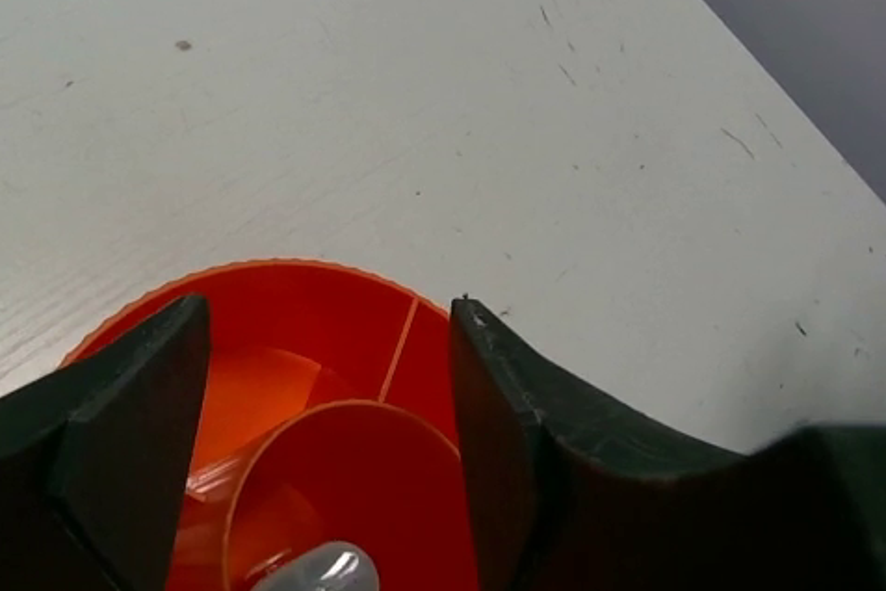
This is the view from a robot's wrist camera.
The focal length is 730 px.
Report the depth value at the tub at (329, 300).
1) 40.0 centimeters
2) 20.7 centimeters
2
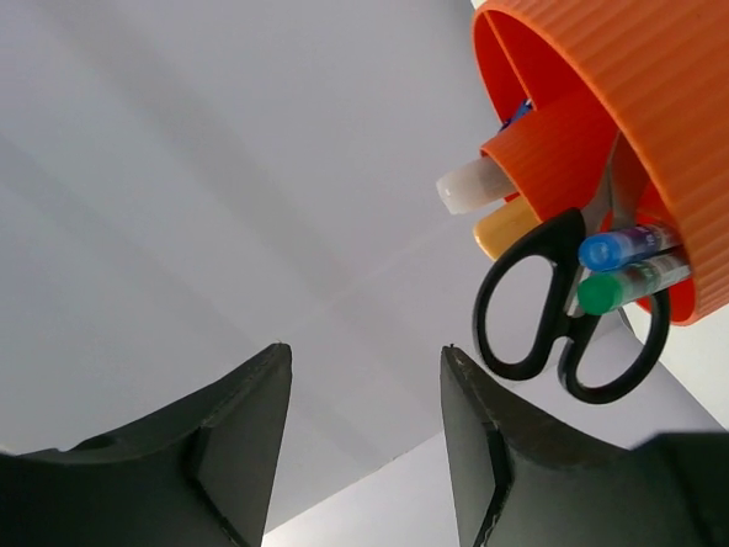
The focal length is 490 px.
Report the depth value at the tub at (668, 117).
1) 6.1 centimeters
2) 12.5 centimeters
2
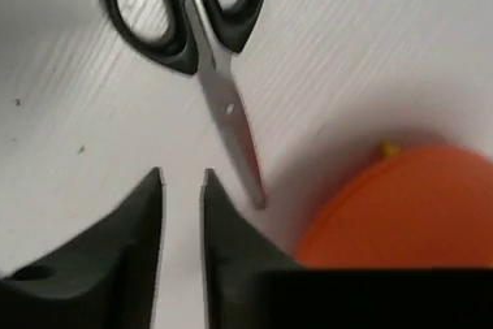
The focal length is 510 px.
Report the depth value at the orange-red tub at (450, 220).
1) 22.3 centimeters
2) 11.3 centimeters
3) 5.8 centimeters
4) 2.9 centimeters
1
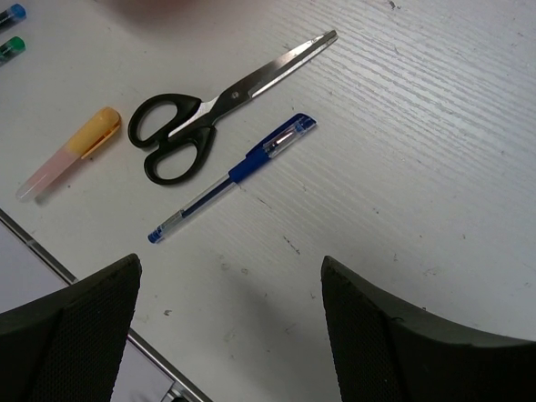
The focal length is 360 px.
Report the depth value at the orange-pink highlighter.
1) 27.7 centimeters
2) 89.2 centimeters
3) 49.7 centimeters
1
